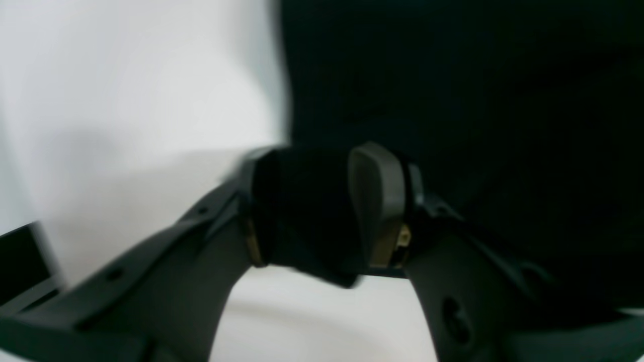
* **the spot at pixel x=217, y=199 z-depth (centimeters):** 9
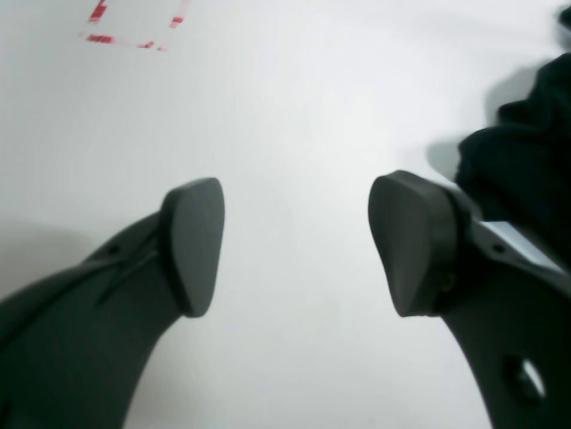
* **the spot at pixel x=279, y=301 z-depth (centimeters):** 19
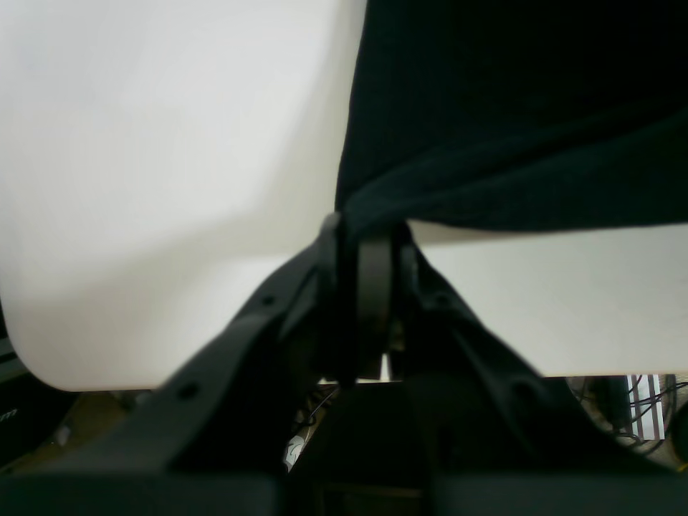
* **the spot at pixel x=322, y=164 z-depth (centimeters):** 21
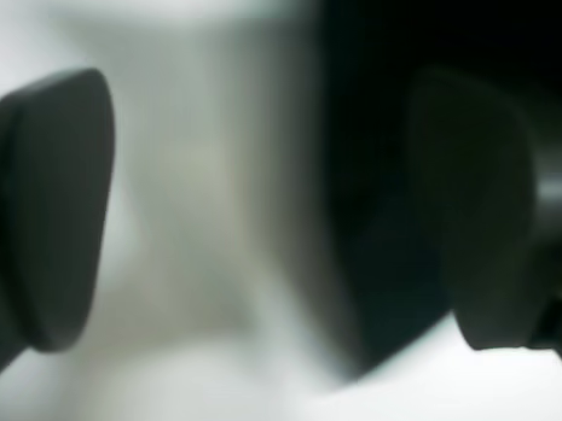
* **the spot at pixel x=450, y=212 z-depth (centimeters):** 10
